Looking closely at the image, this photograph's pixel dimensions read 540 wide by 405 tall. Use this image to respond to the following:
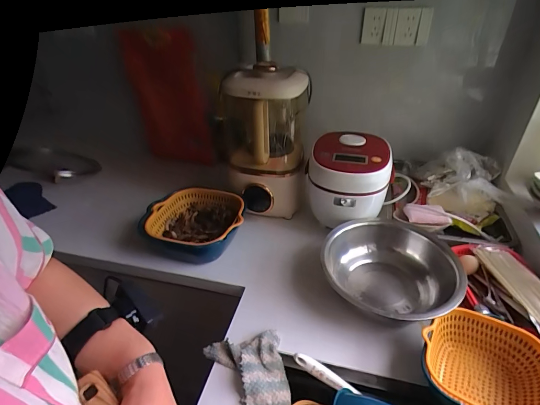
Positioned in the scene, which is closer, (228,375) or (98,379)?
(98,379)

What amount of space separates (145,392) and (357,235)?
1.939 ft

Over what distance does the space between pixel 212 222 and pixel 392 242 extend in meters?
0.472

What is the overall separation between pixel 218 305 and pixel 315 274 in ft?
0.822

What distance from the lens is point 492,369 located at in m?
0.560

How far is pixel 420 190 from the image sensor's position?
1.011 metres

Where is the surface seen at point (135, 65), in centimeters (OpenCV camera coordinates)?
(-42.9, -43.7, 102.7)

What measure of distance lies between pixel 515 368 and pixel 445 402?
145 millimetres

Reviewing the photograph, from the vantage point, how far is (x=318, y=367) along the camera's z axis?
553mm

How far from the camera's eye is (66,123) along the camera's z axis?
4.336 feet

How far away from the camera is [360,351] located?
2.178 ft

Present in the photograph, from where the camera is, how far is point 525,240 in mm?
778

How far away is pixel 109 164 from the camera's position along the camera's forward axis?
135.0 centimetres

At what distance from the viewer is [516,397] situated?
0.504 m

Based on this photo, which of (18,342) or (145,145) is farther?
(145,145)

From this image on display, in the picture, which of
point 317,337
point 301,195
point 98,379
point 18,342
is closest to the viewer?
point 18,342

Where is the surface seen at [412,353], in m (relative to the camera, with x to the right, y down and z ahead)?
(0.273, 0.289, 0.618)

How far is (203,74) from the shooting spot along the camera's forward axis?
89.7cm

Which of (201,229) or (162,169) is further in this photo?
(162,169)

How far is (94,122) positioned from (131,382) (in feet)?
4.064

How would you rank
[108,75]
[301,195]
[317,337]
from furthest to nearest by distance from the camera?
[108,75]
[301,195]
[317,337]

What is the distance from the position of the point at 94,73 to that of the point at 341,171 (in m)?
1.065

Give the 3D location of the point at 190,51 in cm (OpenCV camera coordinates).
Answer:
(-21.7, -41.1, 88.0)
